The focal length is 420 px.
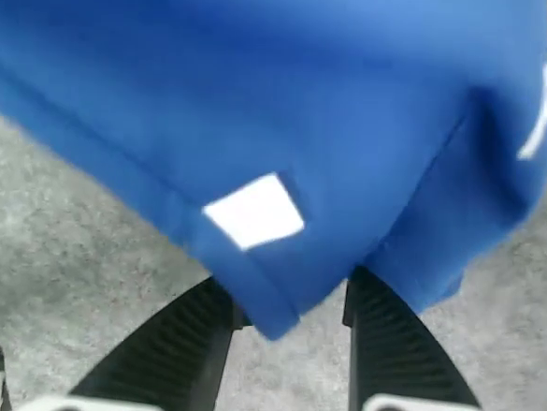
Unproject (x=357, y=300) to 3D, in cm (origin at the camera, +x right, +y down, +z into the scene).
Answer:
(2.3, 2.6, 11.4)

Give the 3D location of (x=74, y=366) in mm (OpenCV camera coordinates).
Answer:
(-81, 65, 173)

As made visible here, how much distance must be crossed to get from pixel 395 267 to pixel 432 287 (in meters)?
0.014

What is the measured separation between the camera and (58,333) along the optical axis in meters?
0.165

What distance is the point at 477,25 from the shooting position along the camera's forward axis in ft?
0.348

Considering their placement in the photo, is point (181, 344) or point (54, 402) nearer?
point (54, 402)

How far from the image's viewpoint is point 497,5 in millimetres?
104

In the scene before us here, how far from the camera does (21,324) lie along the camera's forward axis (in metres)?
0.162

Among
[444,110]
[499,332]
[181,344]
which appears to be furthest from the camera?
[499,332]

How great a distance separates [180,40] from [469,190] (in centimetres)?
9.2

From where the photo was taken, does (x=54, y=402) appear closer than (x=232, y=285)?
Yes

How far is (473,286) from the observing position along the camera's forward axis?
5.85 inches

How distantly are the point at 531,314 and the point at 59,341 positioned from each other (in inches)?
7.05

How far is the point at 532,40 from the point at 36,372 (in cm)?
20.7

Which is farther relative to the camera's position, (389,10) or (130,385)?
(389,10)

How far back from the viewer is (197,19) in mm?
109

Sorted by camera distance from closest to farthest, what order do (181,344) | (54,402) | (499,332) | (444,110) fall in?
(54,402) < (181,344) < (444,110) < (499,332)

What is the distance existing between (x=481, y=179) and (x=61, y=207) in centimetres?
13.2

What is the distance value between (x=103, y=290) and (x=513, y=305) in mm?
150

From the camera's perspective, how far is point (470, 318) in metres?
0.155

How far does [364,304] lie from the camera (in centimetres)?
11.1

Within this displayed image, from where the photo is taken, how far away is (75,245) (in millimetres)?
148

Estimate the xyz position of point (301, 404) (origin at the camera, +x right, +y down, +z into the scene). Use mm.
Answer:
(12, 85, 179)
